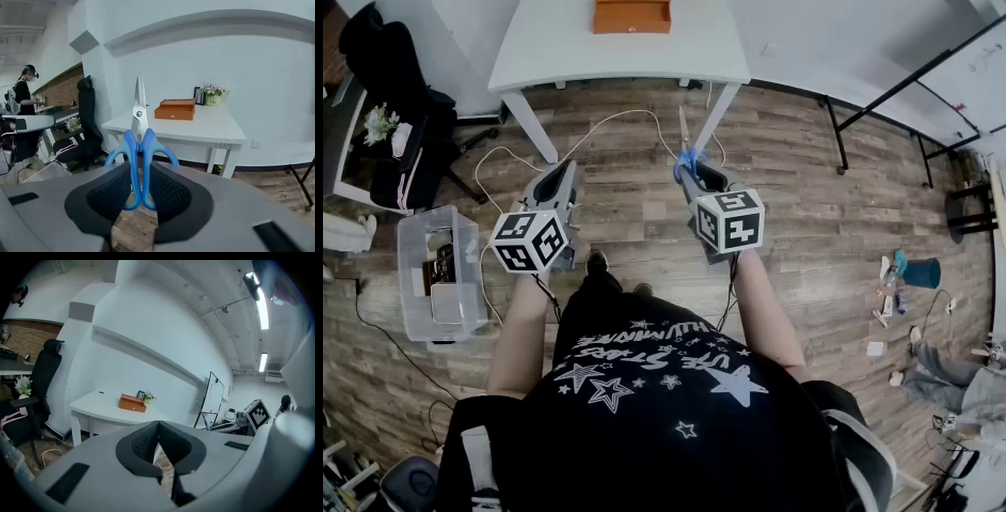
> closest to cam between pixel <75, 143> and pixel <106, 41>?
pixel <106, 41>
> Guess how far pixel <82, 119> is from the lens. Use cm.
136.7 cm
> Say the depth of pixel <127, 168>. Use cm.
10.0 cm
> How far would I have to move to get from pixel <81, 49> to pixel <172, 33> in a straight line? Use cm.
131.6 cm
